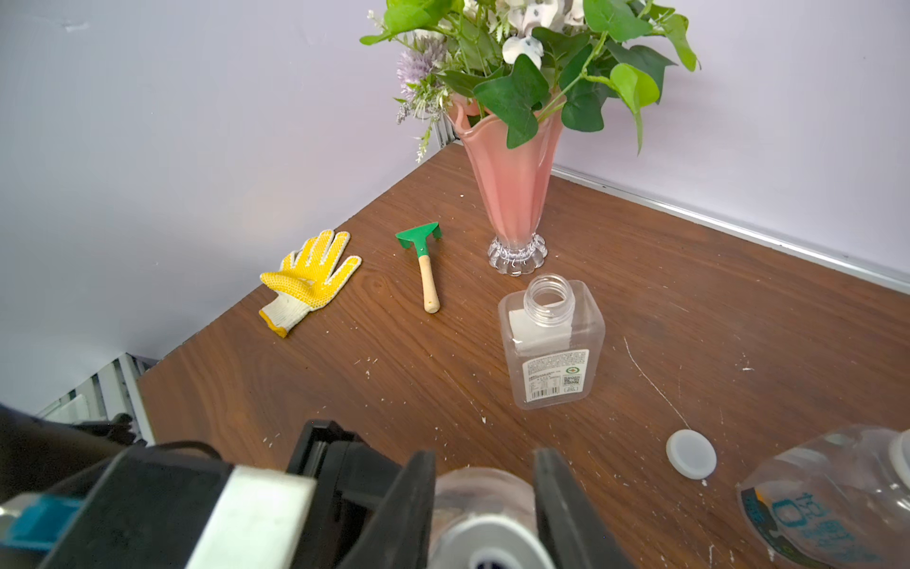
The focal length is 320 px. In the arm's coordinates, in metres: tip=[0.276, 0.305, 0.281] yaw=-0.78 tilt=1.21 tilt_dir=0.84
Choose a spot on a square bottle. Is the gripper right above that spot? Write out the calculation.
Square bottle: pixel (551, 354)
Going straight down, the gripper lands at: (511, 560)
Gap right in the picture ≈ 0.050 m
Gap up in the picture ≈ 0.123 m
Picture right, in the arm's axes = (cos(yaw), sin(yaw)) = (cos(-0.78), sin(-0.78)) = (0.711, -0.703)
Picture up, in the arm's axes = (-sin(yaw), cos(yaw)) = (0.703, 0.711)
Move = gap right × picture right + gap up × picture up = 0.050 × (0.711, -0.703) + 0.123 × (0.703, 0.711) = (0.122, 0.052) m
New position = tip + move = (0.276, 0.305) + (0.122, 0.052) = (0.398, 0.357) m
Distance to move = √(0.122² + 0.052²) = 0.133 m
Lined up (within 0.02 m)? 0.133 ≥ 0.02, so no
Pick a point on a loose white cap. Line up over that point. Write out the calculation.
Loose white cap: pixel (691, 454)
Going straight down, the gripper lands at: (511, 560)
Gap right in the picture ≈ 0.184 m
Gap up in the picture ≈ 0.075 m
Picture right, in the arm's axes = (cos(yaw), sin(yaw)) = (cos(-0.78), sin(-0.78)) = (0.711, -0.703)
Picture up, in the arm's axes = (-sin(yaw), cos(yaw)) = (0.703, 0.711)
Move = gap right × picture right + gap up × picture up = 0.184 × (0.711, -0.703) + 0.075 × (0.703, 0.711) = (0.184, -0.076) m
New position = tip + move = (0.276, 0.305) + (0.184, -0.076) = (0.460, 0.229) m
Distance to move = √(0.184² + (-0.076)²) = 0.199 m
Lined up already (within 0.02 m)? 0.199 ≥ 0.02, so no
